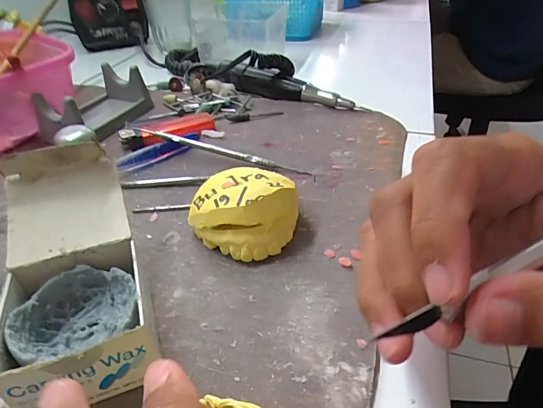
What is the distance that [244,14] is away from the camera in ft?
1.81

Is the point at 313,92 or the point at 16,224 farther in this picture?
the point at 313,92

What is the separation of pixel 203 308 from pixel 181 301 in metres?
0.01

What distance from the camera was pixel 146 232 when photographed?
0.24 metres

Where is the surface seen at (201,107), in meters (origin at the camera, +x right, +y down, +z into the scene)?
(-0.066, -0.090, 0.373)

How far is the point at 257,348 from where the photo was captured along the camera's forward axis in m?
0.18

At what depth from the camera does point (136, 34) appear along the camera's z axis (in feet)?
1.82

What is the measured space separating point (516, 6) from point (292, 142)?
1.16 meters

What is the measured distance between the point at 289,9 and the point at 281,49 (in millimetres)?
52

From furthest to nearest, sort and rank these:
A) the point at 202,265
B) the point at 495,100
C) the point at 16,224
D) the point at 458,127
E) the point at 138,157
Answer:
the point at 458,127
the point at 495,100
the point at 138,157
the point at 202,265
the point at 16,224

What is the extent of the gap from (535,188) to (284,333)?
0.12 meters

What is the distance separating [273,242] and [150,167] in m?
0.14

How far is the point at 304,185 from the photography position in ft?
0.91

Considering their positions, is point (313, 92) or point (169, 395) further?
point (313, 92)

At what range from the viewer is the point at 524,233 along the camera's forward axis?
0.475 ft

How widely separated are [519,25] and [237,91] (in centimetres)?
112.6

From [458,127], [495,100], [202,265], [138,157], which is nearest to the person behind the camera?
[202,265]

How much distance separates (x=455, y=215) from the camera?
4.44 inches

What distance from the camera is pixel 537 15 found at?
113.7 cm

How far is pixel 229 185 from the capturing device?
8.74 inches

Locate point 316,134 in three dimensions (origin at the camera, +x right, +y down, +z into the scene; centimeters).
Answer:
(3.8, -5.8, 33.5)

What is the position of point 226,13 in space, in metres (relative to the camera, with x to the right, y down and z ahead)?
(-0.063, -0.264, 0.549)

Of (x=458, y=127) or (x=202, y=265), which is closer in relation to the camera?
(x=202, y=265)
